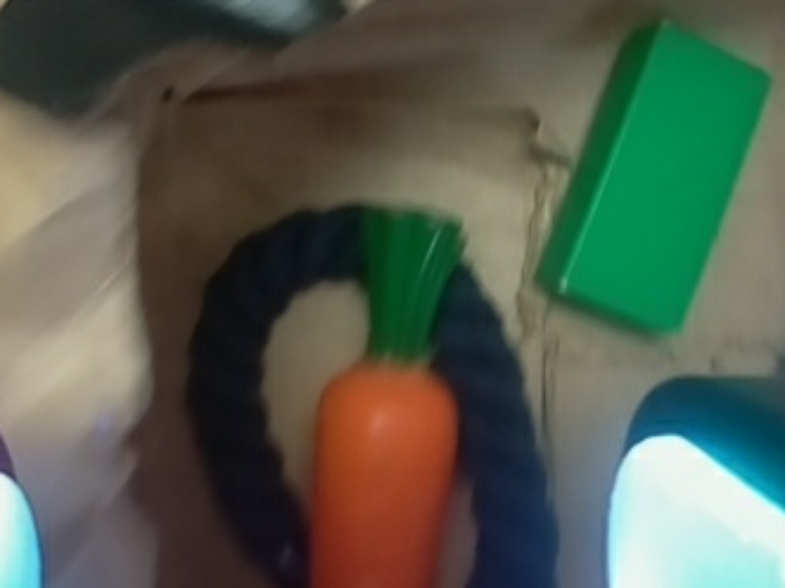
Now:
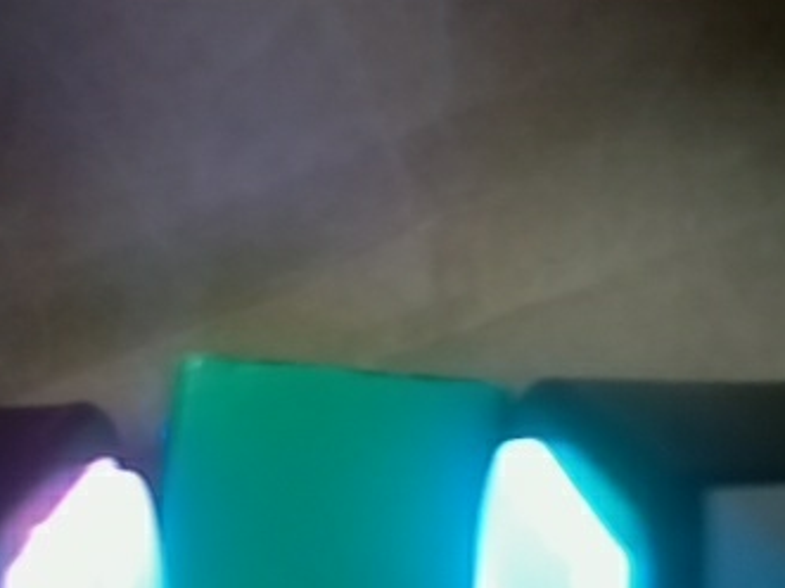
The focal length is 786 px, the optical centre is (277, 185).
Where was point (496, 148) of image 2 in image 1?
out of view
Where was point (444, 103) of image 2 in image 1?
out of view
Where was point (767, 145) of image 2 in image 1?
out of view
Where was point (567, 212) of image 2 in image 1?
out of view
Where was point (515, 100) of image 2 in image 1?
out of view
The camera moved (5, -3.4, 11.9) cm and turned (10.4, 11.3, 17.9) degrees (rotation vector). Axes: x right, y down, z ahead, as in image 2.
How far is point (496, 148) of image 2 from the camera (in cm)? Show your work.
In image 1: out of view, so can't triangulate
Estimated depth ≈ 7.8 cm
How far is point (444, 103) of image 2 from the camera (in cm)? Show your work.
In image 1: out of view, so can't triangulate
Estimated depth ≈ 7.8 cm
